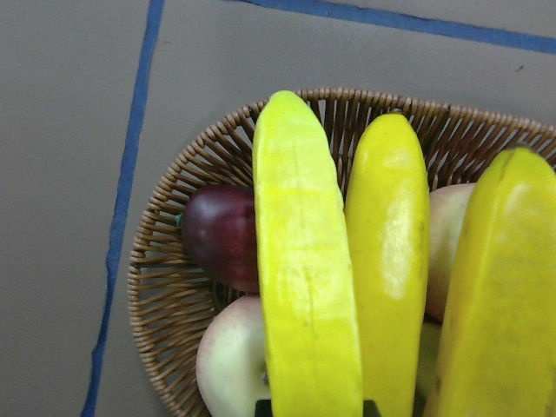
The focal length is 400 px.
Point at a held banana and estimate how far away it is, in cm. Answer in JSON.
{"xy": [304, 287], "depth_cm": 11.9}
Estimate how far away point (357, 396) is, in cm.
11.7
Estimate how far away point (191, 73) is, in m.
0.27
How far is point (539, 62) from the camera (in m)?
0.26
